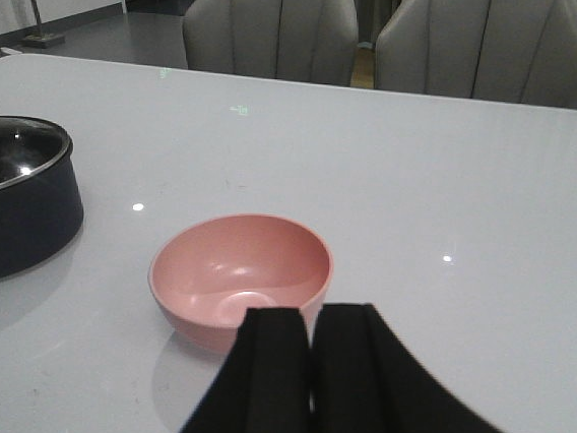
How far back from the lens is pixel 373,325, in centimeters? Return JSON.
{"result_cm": 10.1}
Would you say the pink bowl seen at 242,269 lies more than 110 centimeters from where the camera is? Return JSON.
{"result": false}
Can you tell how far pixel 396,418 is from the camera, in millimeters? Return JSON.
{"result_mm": 75}
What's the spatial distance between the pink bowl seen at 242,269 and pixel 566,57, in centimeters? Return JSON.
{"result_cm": 96.9}
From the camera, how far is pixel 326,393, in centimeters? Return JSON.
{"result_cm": 8.1}
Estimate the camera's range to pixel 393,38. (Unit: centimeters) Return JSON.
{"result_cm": 115.0}
